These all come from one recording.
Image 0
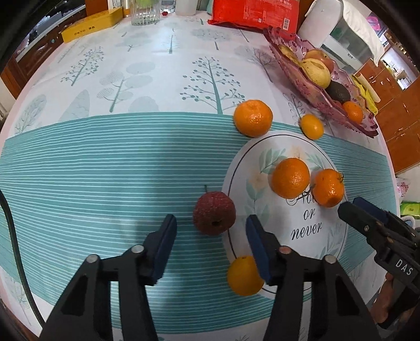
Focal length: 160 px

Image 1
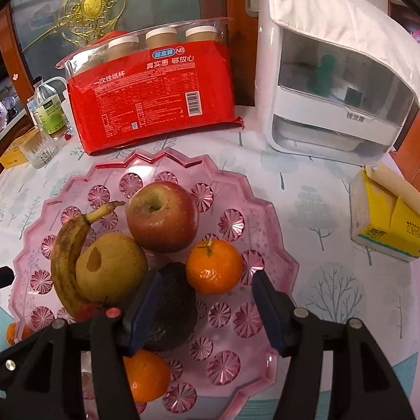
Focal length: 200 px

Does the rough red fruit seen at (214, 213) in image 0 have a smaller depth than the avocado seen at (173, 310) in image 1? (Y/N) Y
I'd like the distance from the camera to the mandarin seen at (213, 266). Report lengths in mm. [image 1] 139
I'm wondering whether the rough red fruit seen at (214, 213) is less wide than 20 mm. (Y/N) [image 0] N
